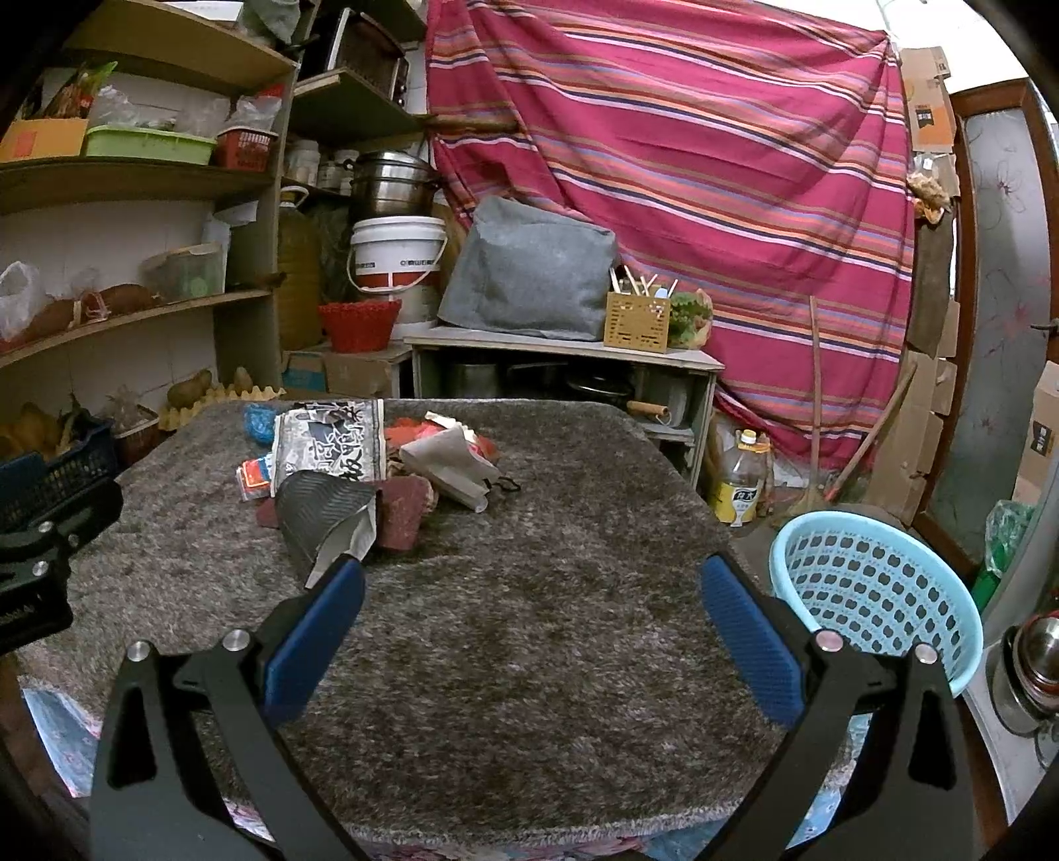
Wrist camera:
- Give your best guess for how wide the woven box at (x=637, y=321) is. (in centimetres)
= 15.3
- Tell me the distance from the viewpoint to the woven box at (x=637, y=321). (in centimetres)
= 93.2
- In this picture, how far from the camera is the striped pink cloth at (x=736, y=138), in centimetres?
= 95.2
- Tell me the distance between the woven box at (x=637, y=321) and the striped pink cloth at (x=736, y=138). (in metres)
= 0.823
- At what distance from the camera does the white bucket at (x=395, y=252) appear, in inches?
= 41.9
